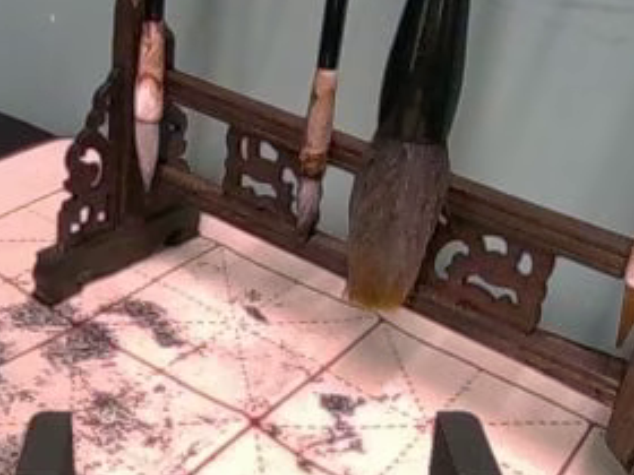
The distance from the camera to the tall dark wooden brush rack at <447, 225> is 32.8 cm.
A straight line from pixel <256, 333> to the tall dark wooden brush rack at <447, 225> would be 11.8 cm long.
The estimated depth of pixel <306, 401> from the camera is 37.1 cm.
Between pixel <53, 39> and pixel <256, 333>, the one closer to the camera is pixel <256, 333>.
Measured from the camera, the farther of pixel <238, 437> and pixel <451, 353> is pixel <451, 353>.
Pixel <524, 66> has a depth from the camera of 41.0 cm.
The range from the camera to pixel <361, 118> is 46.1 cm.
